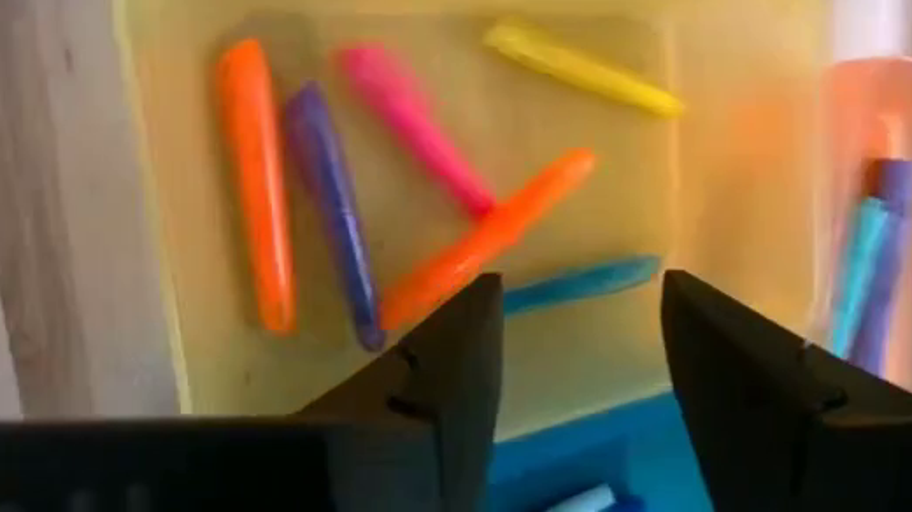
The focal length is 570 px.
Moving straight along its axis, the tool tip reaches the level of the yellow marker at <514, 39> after 10.5 centimetres.
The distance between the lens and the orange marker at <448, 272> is 19.2 centimetres.
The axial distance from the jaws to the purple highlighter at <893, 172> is 16.4 centimetres.
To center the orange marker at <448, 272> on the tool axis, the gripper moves 3.7 centimetres to the left and 3.5 centimetres down.
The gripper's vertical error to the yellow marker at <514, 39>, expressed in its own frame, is 3.8 centimetres up.
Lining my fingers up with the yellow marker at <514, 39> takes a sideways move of 1.5 centimetres to the left.
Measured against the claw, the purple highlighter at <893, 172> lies right.
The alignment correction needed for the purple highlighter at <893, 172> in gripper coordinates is 16.6 centimetres to the right and 2.8 centimetres down.
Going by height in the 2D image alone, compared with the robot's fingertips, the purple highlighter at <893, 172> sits higher.
